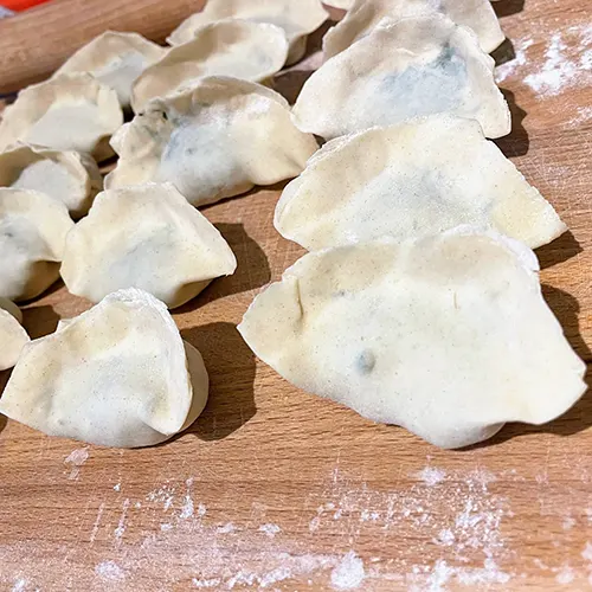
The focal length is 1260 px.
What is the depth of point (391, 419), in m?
0.34
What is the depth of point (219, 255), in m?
0.40
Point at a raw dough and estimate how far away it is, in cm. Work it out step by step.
Pixel: (420, 335)
Opposite edges: (250, 309), (581, 361)
Size in pixels = sqrt((581 - 250)^2 + (361 - 309)^2) = 335 px
Actual size ≈ 9.0 cm
Depth = focal length * actual size / size in pixels = 1260 * 9.0 / 335 = 33.9 cm
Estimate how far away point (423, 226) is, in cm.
37.0
